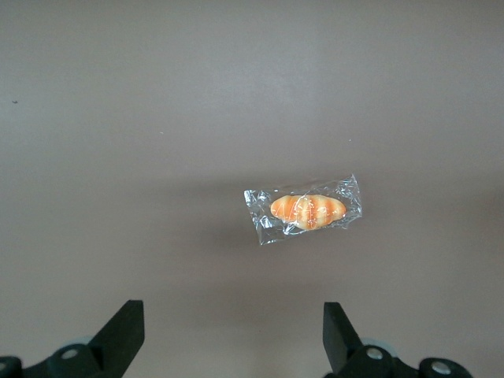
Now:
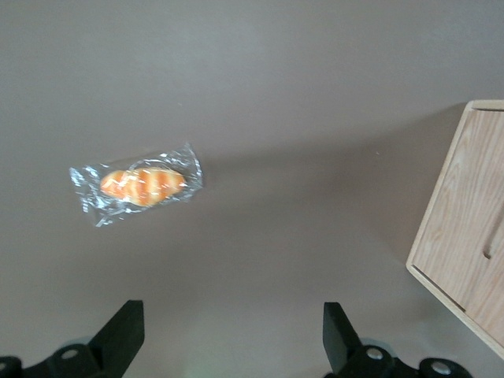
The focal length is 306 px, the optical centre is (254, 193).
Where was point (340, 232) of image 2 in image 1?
[487, 270]
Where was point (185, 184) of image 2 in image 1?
[346, 212]
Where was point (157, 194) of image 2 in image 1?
[322, 219]
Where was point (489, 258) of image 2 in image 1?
out of view
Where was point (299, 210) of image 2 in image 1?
[448, 245]
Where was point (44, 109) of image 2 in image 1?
[235, 138]
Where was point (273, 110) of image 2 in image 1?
[436, 149]
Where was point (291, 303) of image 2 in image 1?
[427, 337]
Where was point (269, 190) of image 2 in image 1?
[421, 223]
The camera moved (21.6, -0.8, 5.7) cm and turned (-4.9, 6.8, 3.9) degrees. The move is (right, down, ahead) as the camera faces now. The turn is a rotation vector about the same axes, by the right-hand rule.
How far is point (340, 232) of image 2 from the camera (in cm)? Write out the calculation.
Same point in image 1: (487, 270)
Lens distortion: small
With the camera's turn undone = (487, 270) rotated by (4.9, -6.8, -3.9) degrees = (435, 225)
Disparity in x = 435 - 340 = 95 px
Pixels from centre = 435 - 254 = 181 px
Depth = (focal length * move right - pixels from centre * move ahead) / disparity = (306 * 21.6 - 181 * 5.7) / 95 = (6609.6 - 1031.7) / 95 = 5577.9 / 95 = 58.7 cm
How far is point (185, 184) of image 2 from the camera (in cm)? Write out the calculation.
Same point in image 1: (346, 212)
Lens distortion: small
With the camera's turn undone = (346, 212) rotated by (4.9, -6.8, -3.9) degrees = (308, 181)
Disparity in x = 308 - 185 = 123 px
Pixels from centre = 308 - 254 = 54 px
Depth = (focal length * move right - pixels from centre * move ahead) / disparity = (306 * 21.6 - 54 * 5.7) / 123 = (6609.6 - 307.8) / 123 = 6301.8 / 123 = 51.2 cm
